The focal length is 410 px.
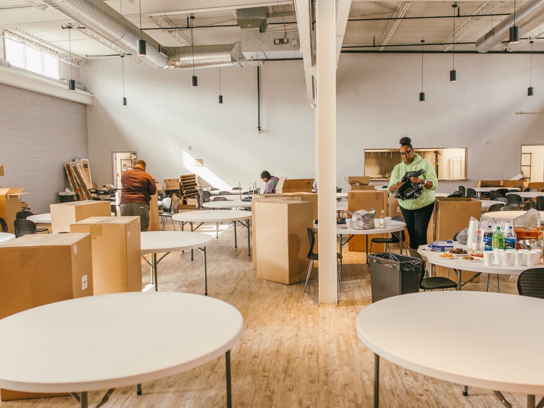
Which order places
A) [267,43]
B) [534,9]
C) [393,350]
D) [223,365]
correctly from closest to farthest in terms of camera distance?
[393,350] < [223,365] < [534,9] < [267,43]

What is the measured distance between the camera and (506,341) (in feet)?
5.25

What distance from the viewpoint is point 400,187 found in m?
4.75

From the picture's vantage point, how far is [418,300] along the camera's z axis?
212cm

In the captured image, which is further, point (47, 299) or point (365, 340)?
point (47, 299)

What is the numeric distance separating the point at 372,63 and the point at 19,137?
10085mm

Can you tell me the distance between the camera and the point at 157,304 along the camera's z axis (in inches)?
80.6

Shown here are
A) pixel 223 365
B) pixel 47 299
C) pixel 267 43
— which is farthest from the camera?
pixel 267 43

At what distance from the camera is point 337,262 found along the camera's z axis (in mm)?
5072

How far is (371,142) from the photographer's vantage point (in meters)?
12.7

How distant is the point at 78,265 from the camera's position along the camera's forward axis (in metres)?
2.42

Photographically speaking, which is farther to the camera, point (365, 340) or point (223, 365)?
point (223, 365)

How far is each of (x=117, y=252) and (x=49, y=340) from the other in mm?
1545

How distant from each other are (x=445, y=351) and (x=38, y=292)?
6.88 feet

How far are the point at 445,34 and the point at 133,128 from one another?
31.9 ft

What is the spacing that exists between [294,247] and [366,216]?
3.09 feet

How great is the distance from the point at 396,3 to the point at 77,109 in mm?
9820

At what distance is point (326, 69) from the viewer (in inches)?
162

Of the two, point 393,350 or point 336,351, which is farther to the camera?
point 336,351

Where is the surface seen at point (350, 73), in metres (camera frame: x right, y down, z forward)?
(2.40, -4.02, 12.66)

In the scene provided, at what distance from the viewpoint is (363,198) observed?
640 cm

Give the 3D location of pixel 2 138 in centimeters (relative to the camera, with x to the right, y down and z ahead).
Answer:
(-644, -157, 983)

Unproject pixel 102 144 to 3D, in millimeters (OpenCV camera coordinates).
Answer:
(-5574, -1955, 13505)
